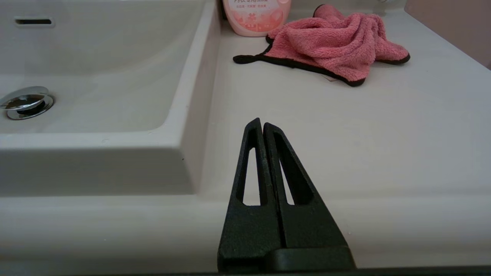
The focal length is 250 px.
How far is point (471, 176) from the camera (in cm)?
20.5
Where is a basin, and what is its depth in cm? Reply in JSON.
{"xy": [95, 76], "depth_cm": 42.7}
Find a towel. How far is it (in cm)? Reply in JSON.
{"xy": [330, 46], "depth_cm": 30.2}
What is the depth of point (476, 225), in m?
0.18
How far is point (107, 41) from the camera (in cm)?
40.8
